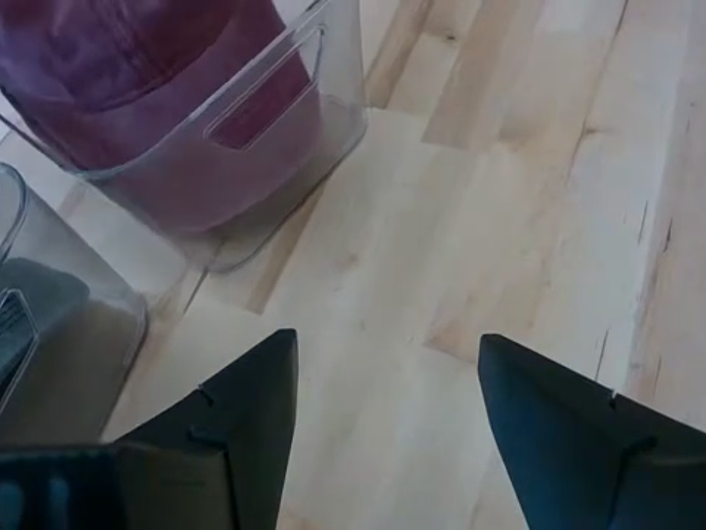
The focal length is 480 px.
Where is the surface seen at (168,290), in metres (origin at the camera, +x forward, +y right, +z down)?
(0.277, -0.108, 0.015)

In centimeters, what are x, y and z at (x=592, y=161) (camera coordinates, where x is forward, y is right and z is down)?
(26.7, 13.4, -5.8)

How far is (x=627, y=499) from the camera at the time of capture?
0.197 ft

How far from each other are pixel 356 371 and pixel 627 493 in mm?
180

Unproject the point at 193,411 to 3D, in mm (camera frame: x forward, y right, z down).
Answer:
(67, -23, 21)

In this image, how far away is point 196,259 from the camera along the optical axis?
0.929ft

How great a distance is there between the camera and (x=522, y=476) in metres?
0.086

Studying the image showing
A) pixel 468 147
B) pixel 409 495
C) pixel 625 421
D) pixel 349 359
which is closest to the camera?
pixel 625 421

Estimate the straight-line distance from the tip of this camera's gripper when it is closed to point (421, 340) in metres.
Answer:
0.131

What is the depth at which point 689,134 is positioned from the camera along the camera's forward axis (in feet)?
0.865

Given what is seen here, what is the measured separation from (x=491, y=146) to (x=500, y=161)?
0.47 inches

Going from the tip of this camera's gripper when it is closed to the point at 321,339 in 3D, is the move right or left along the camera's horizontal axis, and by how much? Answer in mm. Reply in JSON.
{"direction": "left", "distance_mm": 26}

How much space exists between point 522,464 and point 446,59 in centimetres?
29.7

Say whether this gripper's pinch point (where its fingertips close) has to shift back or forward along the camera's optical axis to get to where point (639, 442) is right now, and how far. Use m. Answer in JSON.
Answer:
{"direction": "back", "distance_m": 0.048}

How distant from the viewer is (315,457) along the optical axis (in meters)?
0.220

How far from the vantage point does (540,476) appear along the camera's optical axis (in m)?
0.080

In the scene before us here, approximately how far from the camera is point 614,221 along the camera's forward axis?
0.248m

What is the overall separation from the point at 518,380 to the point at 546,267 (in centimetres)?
17.2

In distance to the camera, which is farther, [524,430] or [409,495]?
[409,495]

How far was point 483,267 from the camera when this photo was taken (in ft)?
0.817

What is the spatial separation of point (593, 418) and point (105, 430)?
0.818 ft

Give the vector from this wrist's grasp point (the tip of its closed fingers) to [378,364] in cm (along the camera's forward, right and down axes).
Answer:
(12.5, 0.3, 2.9)

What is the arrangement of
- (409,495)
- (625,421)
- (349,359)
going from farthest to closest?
(349,359)
(409,495)
(625,421)

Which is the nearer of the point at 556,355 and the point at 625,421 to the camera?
the point at 625,421

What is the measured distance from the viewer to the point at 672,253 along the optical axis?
0.235 m

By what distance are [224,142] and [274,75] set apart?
0.038 metres

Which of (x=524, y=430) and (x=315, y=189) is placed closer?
(x=524, y=430)
